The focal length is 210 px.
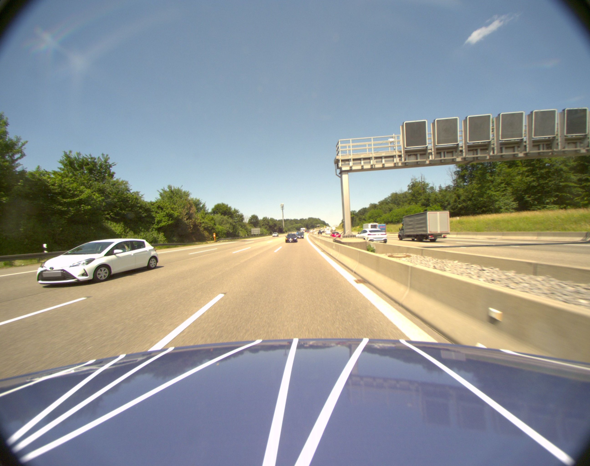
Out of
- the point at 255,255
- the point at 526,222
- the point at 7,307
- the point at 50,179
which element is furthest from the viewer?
the point at 526,222

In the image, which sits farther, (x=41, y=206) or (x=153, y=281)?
(x=41, y=206)

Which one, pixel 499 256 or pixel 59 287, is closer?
pixel 59 287

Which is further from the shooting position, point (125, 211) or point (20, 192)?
point (125, 211)

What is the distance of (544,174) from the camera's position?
48463mm

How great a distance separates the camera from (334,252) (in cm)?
1237

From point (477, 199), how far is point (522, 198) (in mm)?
11395

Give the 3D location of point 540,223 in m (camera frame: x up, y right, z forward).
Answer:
(1.41, 30.02, 25.43)

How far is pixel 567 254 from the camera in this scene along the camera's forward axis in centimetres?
1094

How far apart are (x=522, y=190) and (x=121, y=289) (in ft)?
268

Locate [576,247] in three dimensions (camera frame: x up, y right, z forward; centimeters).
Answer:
(-83, 1868, 1378)

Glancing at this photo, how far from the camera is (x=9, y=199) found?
16.5 meters

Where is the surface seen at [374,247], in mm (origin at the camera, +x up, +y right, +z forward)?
(-729, 4535, 12021)

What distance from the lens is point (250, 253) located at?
1775 centimetres

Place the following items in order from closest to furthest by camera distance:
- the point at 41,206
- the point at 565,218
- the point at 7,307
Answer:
the point at 7,307, the point at 41,206, the point at 565,218

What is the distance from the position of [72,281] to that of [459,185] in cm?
9096

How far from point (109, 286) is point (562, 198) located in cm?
8836

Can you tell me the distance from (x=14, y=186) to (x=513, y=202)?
81.7 metres

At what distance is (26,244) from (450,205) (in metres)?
80.7

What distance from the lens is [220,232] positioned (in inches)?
2322

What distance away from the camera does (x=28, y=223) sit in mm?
17586

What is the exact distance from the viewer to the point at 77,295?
6.11 metres

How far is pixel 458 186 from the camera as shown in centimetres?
7008
